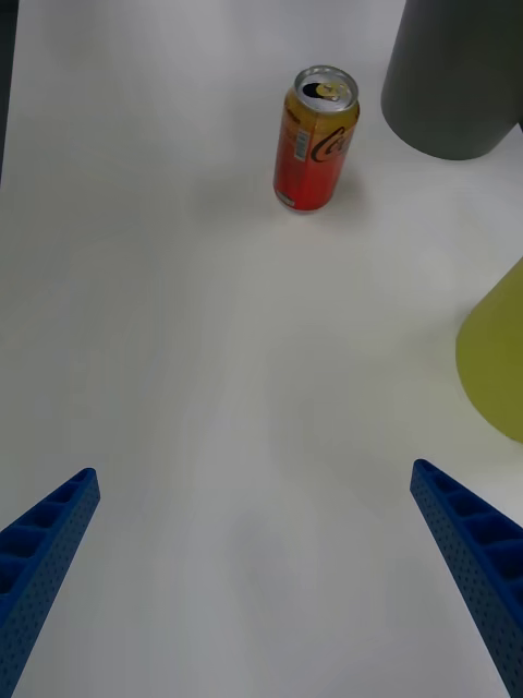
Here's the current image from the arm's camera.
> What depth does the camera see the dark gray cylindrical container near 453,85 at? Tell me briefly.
Along the camera's viewing axis, the dark gray cylindrical container near 453,85 is 41.7 centimetres out.
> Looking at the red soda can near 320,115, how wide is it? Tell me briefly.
Side to side, the width of the red soda can near 320,115 is about 6.0 centimetres.
